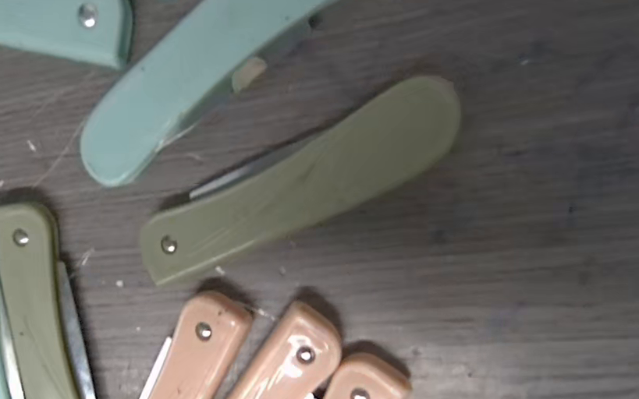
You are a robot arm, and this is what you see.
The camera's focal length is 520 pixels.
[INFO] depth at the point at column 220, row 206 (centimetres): 16
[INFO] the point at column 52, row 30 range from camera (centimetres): 16
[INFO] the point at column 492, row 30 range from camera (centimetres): 15
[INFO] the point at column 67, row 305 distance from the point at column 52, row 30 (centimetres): 8
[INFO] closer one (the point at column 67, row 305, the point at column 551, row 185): point at column 551, row 185
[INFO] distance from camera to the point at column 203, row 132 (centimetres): 16
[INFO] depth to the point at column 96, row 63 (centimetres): 16
